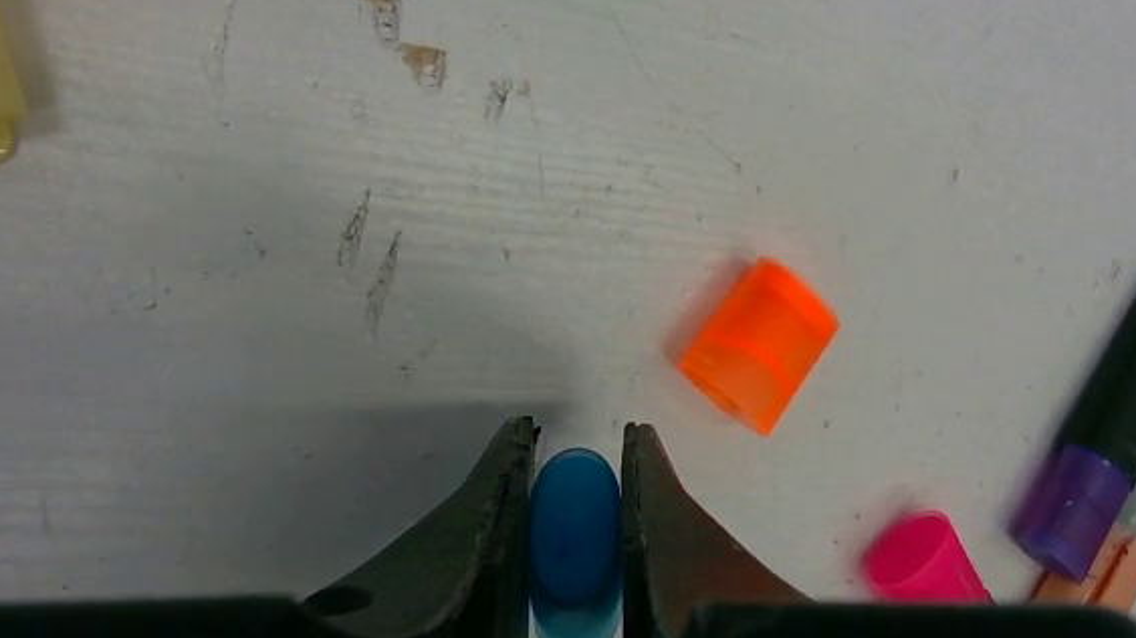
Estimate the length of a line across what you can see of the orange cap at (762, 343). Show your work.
True size ≈ 2.5 cm
Edge pixels: (715, 311), (806, 374)
Size in pixels = √((806 - 715)² + (374 - 311)²) = 111 px
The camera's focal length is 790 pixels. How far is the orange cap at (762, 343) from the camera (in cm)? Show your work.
Distance from the camera = focal length × true size / size in pixels = 790 × 2.5 / 111 = 17.8 cm
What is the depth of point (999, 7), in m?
0.202
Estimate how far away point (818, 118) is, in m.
0.181
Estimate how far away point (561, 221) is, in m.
0.158
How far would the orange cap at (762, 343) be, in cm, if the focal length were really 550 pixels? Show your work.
Distance from the camera = focal length × true size / size in pixels = 550 × 2.5 / 111 = 12.4 cm
